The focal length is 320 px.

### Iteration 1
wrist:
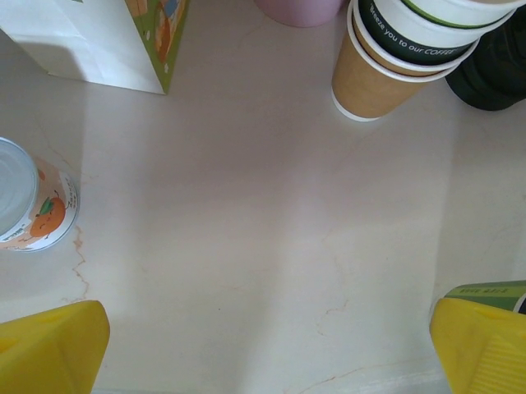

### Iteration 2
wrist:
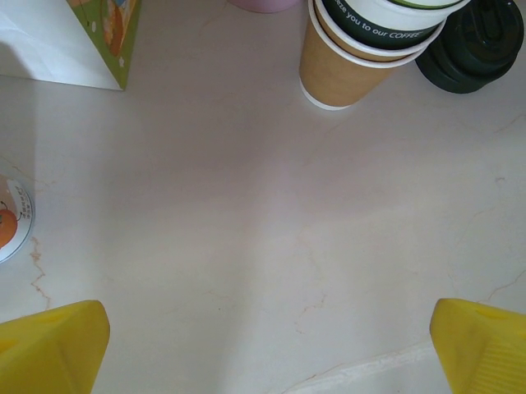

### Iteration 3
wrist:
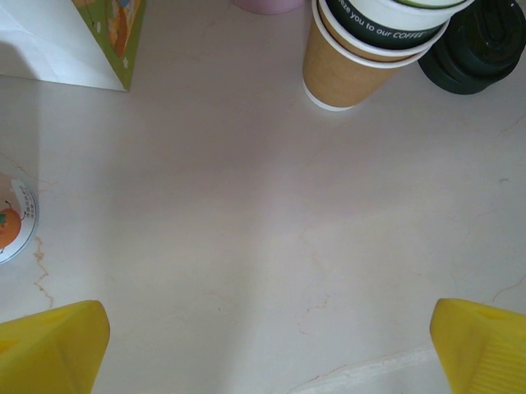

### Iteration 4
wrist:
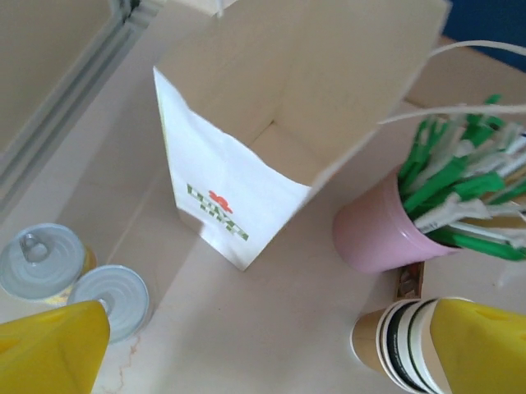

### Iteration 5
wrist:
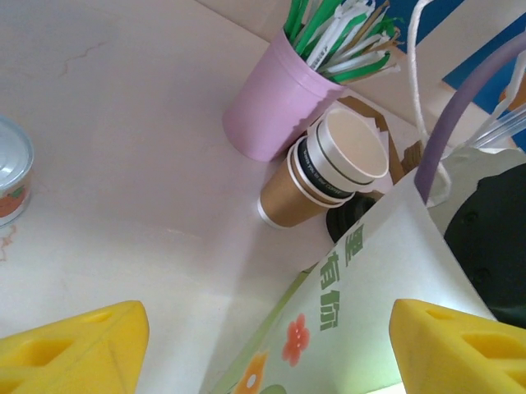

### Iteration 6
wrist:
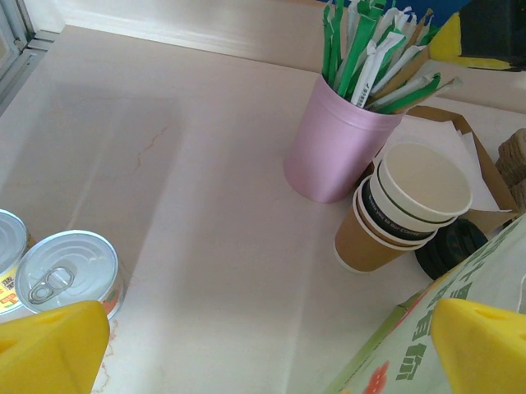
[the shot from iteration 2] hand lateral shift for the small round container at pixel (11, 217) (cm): left by 17.8
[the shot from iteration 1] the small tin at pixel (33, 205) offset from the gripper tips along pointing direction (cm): 11.7
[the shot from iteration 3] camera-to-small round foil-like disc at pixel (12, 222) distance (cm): 22.0
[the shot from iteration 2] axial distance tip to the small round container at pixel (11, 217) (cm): 12.4
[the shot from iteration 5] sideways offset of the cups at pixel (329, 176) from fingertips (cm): right by 6.2
